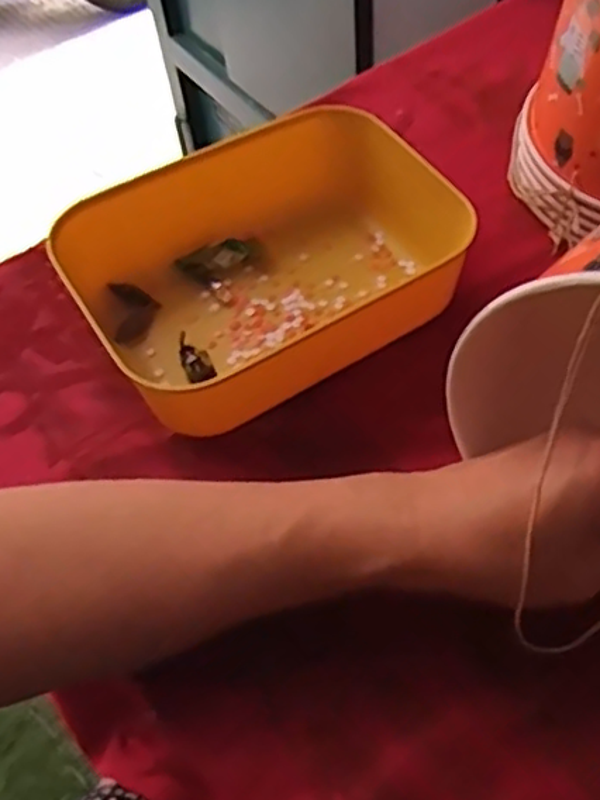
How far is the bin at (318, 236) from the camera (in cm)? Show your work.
Opposite edges: (101, 346), (430, 166)
True size ≈ 19.5 cm
Size in the image = sqrt((430 - 101)^2 + (346 - 166)^2) = 375 px
Focal length ≈ 800 px
Depth = focal length * true size / size in the image = 800 * 19.5 / 375 = 41.6 cm
